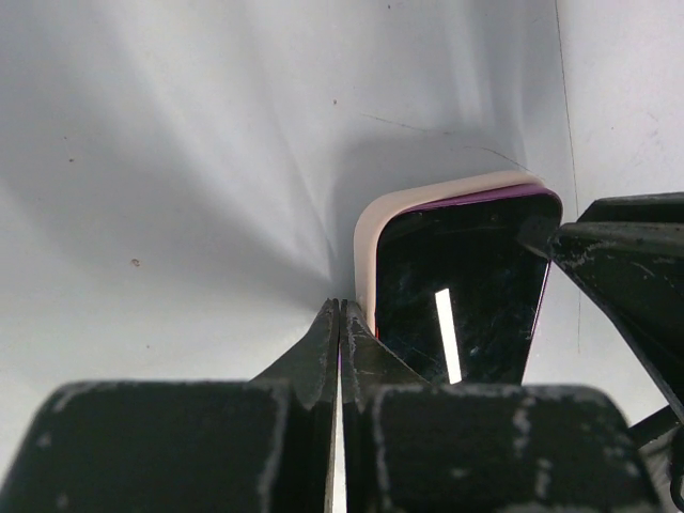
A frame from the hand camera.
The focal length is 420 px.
Please tell me the depth of pixel <530, 89> as seen from the camera. -> Roughly 5.6 inches
Is the camera closer to pixel <39, 364> than to pixel <652, 173>? Return a boolean. -> True
Determine the distance from pixel <652, 173> to pixel <296, 158>. -> Roughly 6.2 inches
Which is nearer to the camera, would you say: pixel <545, 477> or pixel <296, 158>? -> Pixel <545, 477>
Does pixel <31, 193> or pixel <519, 134> sit farther from the camera? -> Pixel <519, 134>
